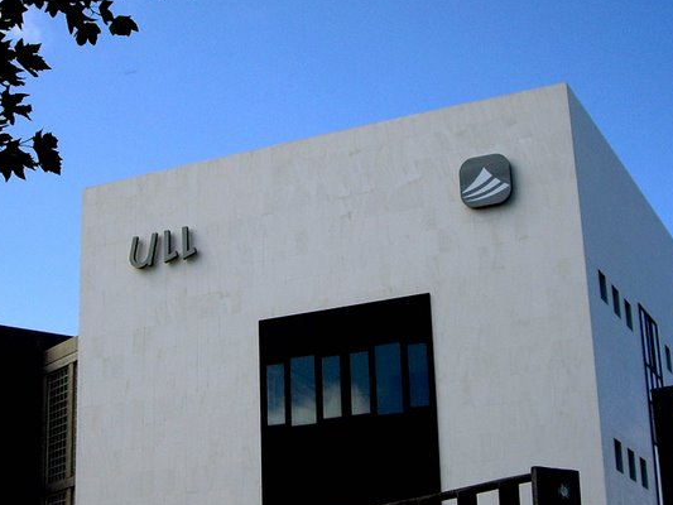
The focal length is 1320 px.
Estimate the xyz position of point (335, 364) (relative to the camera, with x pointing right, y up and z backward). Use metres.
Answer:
(-0.04, -3.02, -35.90)

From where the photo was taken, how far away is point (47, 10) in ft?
29.5

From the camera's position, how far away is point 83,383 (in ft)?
134

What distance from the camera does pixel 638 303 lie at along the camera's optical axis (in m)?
39.9

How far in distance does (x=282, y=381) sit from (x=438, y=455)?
5.16m

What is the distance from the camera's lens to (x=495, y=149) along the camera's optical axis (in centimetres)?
3539

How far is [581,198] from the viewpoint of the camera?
3426 centimetres

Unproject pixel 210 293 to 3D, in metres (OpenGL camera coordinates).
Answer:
(-3.71, -1.21, -38.76)

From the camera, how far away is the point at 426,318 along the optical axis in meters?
35.0

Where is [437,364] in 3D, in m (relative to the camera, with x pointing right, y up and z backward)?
(2.61, -2.90, -34.61)

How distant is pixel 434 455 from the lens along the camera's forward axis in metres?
34.0

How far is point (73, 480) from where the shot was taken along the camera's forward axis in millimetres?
41356

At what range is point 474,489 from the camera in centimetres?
636
